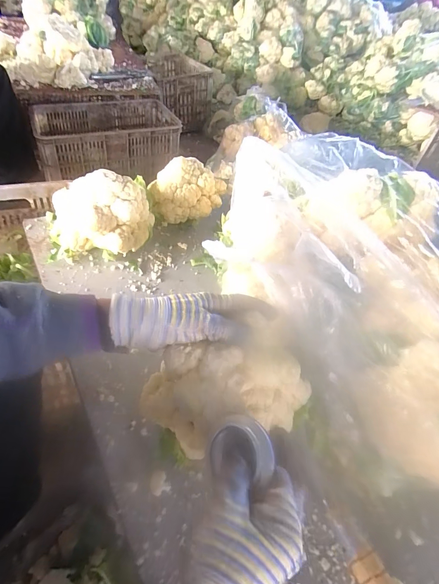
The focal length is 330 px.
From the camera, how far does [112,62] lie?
49.19 inches

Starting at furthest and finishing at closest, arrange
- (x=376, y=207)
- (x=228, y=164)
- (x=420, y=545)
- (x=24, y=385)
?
(x=228, y=164) > (x=24, y=385) > (x=376, y=207) > (x=420, y=545)

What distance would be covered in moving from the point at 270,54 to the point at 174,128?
1753 mm

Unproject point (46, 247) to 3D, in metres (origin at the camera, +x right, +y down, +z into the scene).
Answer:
(-0.319, -0.084, 0.565)

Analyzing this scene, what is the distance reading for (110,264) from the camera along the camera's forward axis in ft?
1.808

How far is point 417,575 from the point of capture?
1.115 ft

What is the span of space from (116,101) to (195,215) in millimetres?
998

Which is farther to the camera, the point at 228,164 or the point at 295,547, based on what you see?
the point at 228,164

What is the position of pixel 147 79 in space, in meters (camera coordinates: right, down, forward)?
(-0.291, -0.858, 1.222)

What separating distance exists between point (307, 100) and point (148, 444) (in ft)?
8.987

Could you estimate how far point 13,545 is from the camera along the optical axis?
534 millimetres

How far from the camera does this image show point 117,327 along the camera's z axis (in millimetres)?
315

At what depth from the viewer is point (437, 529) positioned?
369 mm

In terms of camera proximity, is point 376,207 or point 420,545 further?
point 376,207

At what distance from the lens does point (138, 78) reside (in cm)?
121.8

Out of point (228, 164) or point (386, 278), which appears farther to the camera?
point (228, 164)

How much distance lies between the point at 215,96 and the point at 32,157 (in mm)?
1614

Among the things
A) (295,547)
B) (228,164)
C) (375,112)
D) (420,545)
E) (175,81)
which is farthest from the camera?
(375,112)

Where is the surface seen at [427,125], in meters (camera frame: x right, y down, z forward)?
(1.234, -1.012, 2.026)

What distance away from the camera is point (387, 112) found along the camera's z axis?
2249 millimetres

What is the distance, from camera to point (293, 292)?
0.428 meters

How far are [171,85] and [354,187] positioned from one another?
1.558m

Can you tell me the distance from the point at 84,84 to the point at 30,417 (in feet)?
3.565
